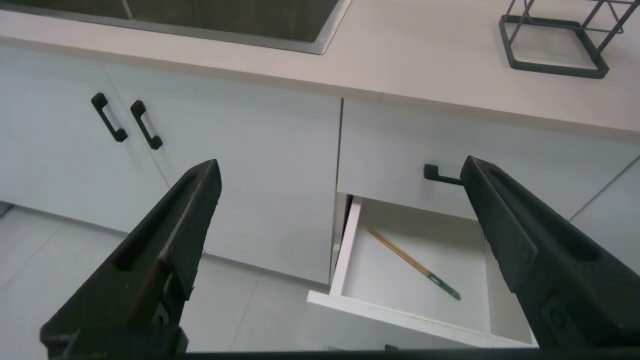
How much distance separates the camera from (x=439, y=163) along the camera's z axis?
1.597 ft

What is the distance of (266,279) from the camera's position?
976 millimetres

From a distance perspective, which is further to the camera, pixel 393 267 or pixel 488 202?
pixel 393 267

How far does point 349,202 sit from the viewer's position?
0.64 meters

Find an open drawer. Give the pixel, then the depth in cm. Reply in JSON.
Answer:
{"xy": [345, 250], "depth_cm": 55.2}

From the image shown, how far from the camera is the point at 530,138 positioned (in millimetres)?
421

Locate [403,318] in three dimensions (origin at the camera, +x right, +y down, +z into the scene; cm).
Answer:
(12.1, 18.8, 45.6)

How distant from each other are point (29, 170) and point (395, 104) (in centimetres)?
98.1

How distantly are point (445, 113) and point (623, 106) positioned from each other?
0.22 meters

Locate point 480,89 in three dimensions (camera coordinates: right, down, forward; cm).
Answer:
(21.4, -12.4, 42.8)

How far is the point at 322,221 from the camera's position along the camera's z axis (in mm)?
676

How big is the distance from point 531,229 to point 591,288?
0.074ft

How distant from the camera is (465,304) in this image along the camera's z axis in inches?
25.38

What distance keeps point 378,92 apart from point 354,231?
9.88 inches

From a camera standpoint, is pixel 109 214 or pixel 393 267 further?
pixel 109 214

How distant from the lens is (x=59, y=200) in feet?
3.17

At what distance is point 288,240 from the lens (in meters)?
0.77

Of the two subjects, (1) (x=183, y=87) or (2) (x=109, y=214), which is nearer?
(1) (x=183, y=87)
